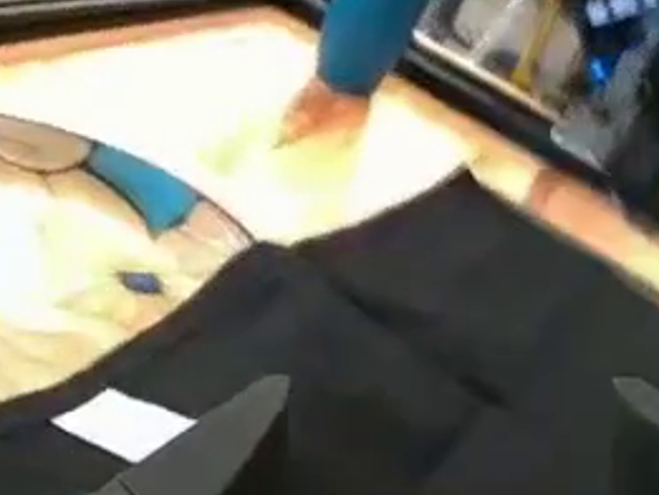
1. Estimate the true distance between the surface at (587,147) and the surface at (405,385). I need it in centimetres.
Close to 47.2 centimetres.
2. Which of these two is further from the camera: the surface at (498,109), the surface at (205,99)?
The surface at (498,109), it's more distant.
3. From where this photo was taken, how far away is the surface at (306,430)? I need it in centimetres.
Somewhere near 28.0 centimetres.
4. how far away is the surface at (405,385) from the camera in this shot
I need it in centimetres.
It's about 32.3 centimetres away.
